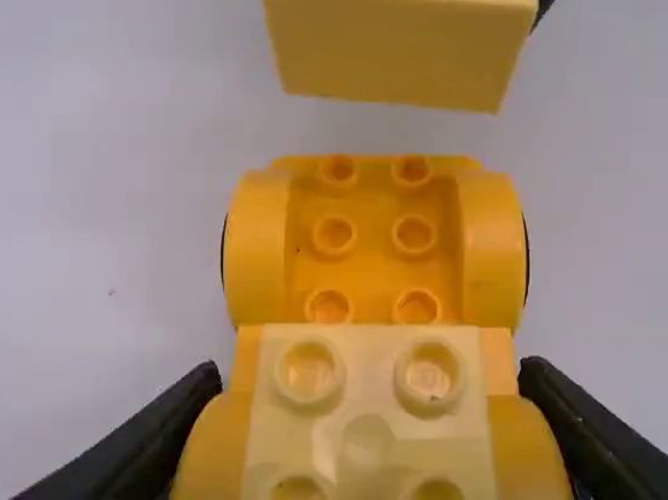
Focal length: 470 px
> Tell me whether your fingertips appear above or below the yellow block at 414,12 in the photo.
below
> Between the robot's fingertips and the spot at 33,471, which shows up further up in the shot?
the robot's fingertips
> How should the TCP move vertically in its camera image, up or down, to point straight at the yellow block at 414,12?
up
